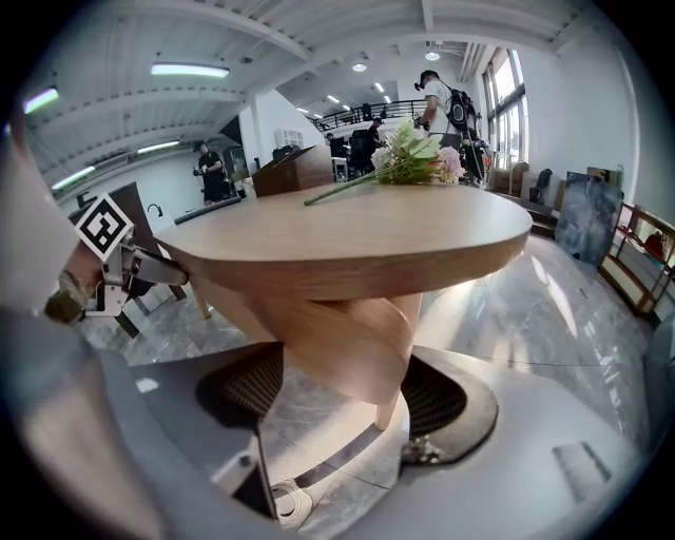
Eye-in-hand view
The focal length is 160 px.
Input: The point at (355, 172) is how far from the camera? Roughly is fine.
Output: It's roughly 294 centimetres from the lens.
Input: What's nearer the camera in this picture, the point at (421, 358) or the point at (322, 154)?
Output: The point at (421, 358) is nearer the lens.
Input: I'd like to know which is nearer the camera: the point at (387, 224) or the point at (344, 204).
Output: Looks like the point at (387, 224).
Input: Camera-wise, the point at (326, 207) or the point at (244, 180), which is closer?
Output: The point at (326, 207) is closest.
